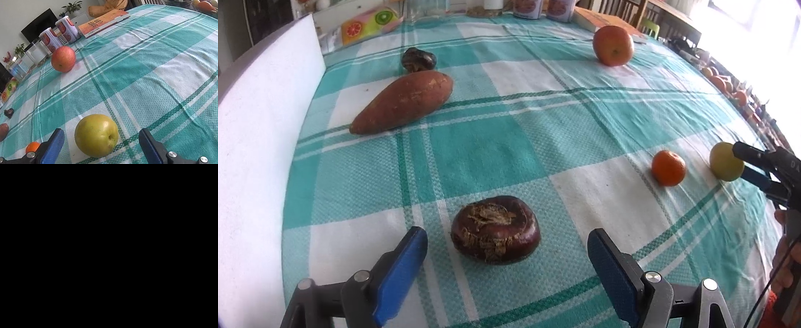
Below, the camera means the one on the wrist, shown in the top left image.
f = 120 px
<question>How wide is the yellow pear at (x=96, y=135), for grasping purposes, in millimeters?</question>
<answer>about 47 millimeters</answer>
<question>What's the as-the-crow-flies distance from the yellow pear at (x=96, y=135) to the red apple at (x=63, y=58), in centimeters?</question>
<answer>about 22.2 centimeters</answer>
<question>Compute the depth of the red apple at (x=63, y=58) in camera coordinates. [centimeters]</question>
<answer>about 26.8 centimeters</answer>
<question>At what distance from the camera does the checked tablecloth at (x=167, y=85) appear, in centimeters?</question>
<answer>about 15.1 centimeters</answer>
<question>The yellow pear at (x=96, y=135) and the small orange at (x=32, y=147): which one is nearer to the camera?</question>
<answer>the yellow pear</answer>
